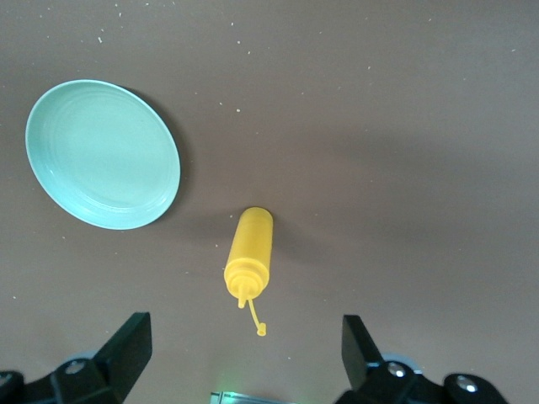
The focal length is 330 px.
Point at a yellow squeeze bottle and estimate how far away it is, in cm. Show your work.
Position in the image: (248, 264)
Endpoints: (225, 269), (269, 272)
Size in pixels = √((269 - 225)² + (272 - 269)²) = 44 px
True size ≈ 4.6 cm
Depth = focal length · true size / size in pixels = 330 · 4.6 / 44 = 34.5 cm
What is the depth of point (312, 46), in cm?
37.5
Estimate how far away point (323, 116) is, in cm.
40.6
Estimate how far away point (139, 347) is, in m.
0.136
